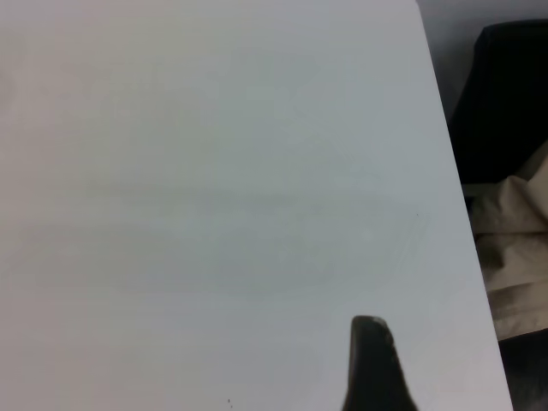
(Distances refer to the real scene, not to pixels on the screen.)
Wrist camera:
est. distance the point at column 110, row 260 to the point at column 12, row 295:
8.1 cm
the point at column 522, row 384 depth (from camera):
80.5 cm
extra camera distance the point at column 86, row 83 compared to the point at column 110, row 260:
9.6 cm
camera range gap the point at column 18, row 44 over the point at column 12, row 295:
13.7 cm
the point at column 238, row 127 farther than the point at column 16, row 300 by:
11.8 cm
